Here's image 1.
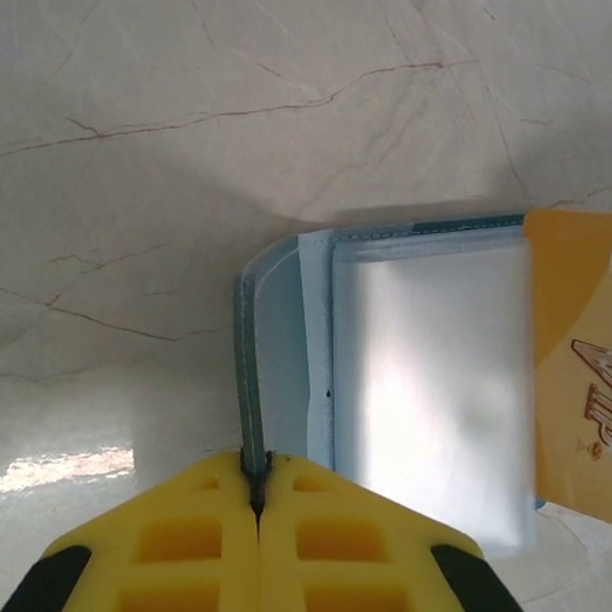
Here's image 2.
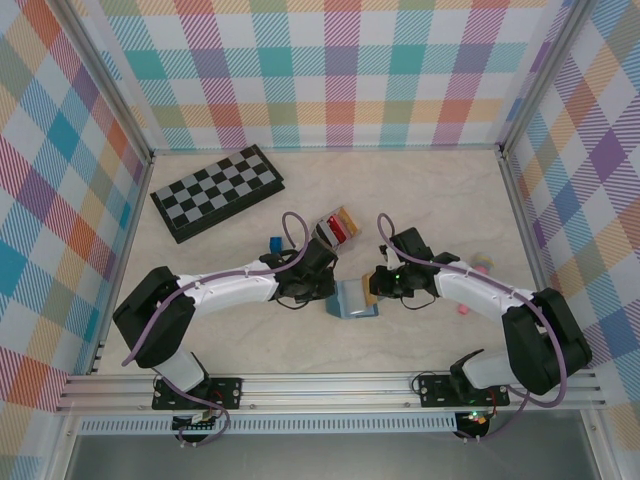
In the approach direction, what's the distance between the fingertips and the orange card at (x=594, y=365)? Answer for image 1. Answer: About 50mm along the axis.
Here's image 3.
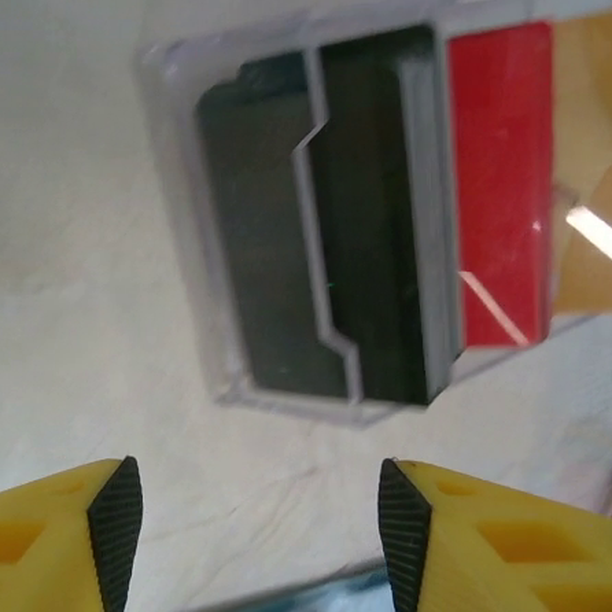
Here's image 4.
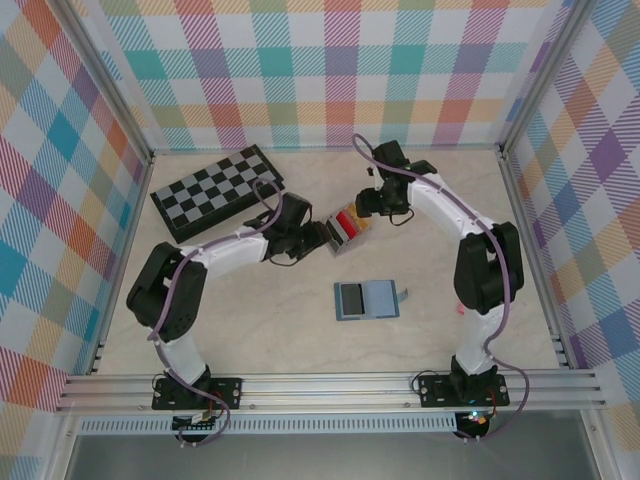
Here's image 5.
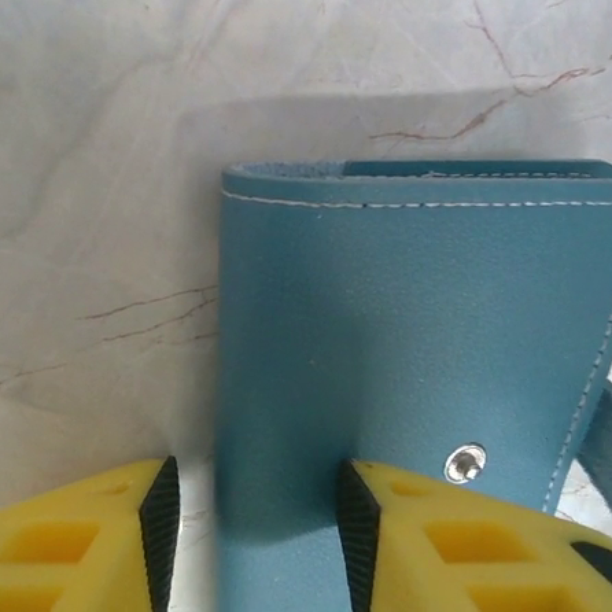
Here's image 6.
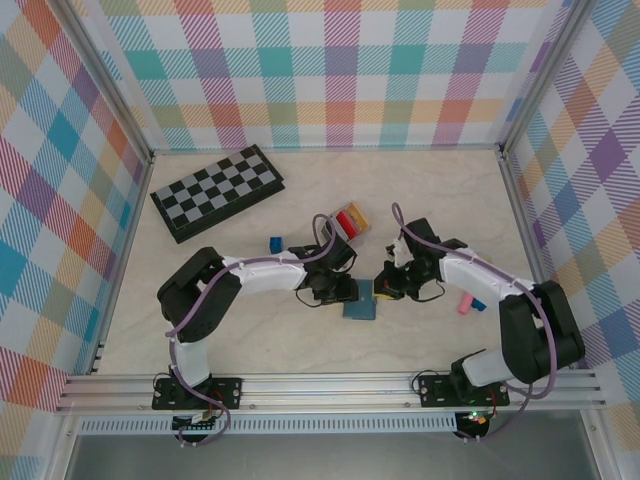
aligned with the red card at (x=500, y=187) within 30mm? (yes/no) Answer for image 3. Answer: No
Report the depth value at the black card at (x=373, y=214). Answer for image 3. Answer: The depth is 124mm.
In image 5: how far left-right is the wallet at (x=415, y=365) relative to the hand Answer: 25mm right, roughly.
